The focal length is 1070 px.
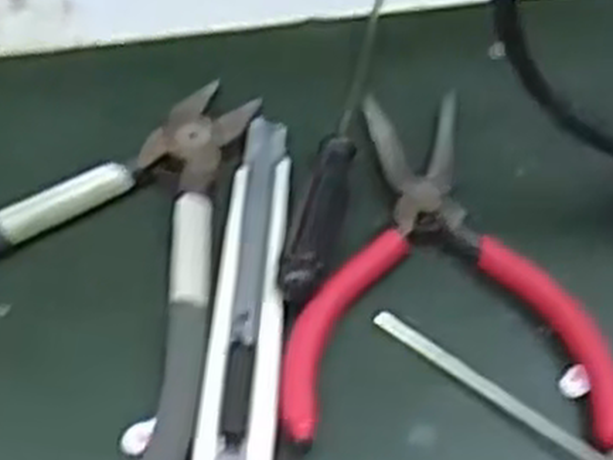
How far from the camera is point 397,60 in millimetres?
361

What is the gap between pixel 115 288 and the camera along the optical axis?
304 millimetres

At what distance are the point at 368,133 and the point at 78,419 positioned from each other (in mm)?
126

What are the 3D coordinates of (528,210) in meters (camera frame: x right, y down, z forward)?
(0.069, -0.006, 0.333)

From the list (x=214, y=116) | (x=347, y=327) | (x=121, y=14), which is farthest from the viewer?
(x=121, y=14)

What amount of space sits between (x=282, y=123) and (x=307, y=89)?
0.063ft

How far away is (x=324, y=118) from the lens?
0.34 meters

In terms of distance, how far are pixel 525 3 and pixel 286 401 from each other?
0.18 m

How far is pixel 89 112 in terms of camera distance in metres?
0.34

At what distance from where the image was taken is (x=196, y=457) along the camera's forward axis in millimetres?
269

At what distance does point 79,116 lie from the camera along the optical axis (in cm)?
33.9

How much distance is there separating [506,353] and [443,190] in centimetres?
5.3

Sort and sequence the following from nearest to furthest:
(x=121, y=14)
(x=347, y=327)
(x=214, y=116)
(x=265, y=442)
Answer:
(x=265, y=442) < (x=347, y=327) < (x=214, y=116) < (x=121, y=14)

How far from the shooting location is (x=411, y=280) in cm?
31.0

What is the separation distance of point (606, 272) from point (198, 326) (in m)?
0.12

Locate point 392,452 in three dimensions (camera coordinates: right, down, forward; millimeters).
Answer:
(23, 60, 285)

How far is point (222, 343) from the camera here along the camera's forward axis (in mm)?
290

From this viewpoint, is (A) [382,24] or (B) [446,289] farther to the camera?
(A) [382,24]

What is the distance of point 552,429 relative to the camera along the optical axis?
28.9 centimetres

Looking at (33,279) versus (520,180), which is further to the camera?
(520,180)

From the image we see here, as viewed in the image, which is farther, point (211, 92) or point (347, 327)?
point (211, 92)

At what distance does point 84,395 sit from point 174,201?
64 mm

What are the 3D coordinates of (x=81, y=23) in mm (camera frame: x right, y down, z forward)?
(-76, -70, 365)
